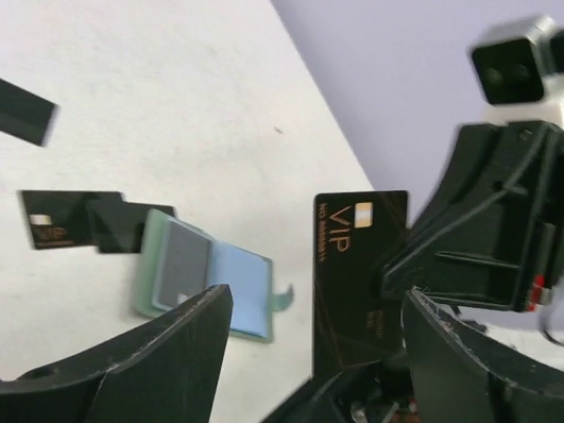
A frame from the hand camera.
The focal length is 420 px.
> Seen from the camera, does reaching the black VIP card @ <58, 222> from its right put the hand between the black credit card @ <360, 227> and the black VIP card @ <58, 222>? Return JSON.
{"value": "yes"}
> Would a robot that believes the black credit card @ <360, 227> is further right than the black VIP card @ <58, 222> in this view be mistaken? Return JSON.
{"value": "no"}
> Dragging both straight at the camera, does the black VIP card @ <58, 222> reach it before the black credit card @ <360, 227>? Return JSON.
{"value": "no"}
